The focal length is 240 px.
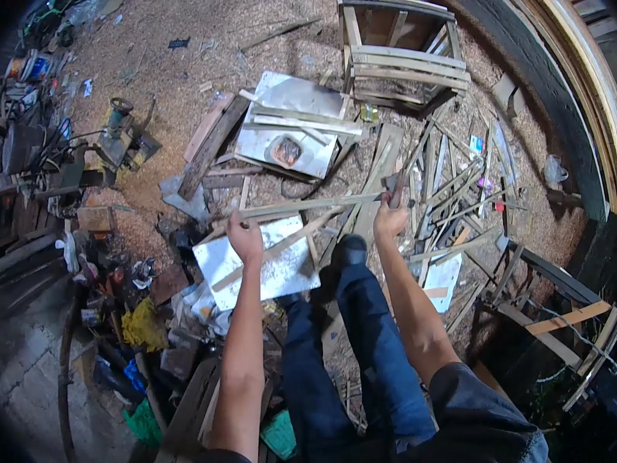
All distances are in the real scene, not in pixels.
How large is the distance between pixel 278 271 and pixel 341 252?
0.383m

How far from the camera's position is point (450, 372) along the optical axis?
22.2 centimetres

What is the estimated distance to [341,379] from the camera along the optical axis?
123.2 cm

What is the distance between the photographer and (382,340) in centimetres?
56.7

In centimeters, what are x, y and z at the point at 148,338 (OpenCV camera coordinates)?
(-79.4, 52.5, 88.8)

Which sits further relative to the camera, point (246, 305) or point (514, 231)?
point (514, 231)

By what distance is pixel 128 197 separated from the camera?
2.719 feet

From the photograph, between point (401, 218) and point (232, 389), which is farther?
point (401, 218)

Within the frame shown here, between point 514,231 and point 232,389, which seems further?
point 514,231

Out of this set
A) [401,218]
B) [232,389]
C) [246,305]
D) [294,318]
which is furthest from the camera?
[294,318]

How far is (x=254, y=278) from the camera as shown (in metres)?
0.438

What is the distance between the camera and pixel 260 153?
0.748 metres

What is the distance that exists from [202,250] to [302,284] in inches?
12.55

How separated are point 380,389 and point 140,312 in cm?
112.4

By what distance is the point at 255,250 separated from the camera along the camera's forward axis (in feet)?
1.563

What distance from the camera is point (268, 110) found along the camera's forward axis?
703 mm

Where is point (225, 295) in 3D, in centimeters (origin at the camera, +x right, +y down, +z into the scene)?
(-26.1, 19.9, 69.9)

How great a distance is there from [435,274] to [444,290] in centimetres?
11.4

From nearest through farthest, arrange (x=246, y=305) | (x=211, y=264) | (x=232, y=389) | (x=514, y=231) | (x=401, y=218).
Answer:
(x=232, y=389)
(x=246, y=305)
(x=401, y=218)
(x=211, y=264)
(x=514, y=231)

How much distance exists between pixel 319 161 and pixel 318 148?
0.044 meters

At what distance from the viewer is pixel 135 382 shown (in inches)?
28.76

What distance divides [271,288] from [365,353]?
33.8 cm

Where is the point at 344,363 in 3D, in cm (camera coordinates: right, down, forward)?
(20.3, 75.9, 120.1)
